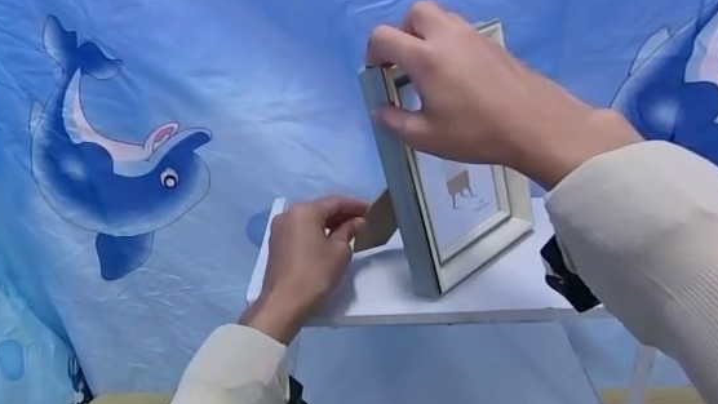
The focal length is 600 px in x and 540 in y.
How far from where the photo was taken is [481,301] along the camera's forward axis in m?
0.484

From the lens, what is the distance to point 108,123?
64.6 cm

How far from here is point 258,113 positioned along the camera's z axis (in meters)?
0.637

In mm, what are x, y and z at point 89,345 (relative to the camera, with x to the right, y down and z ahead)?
(-385, 230, 798)

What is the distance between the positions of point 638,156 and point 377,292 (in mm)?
251

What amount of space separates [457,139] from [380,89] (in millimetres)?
91

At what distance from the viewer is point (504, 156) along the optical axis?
35.0 centimetres

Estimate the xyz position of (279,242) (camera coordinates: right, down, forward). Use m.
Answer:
(-0.060, 0.034, 0.461)

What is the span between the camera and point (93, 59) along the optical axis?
0.610 m

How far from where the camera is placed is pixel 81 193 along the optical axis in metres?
0.681

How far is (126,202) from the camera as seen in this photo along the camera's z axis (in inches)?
27.23

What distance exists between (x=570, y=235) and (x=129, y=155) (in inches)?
20.10

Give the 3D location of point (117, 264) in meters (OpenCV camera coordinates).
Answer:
(-0.308, 0.087, 0.729)

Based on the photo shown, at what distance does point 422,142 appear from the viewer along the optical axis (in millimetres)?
378

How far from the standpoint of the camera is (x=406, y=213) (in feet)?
1.514

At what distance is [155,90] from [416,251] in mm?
345
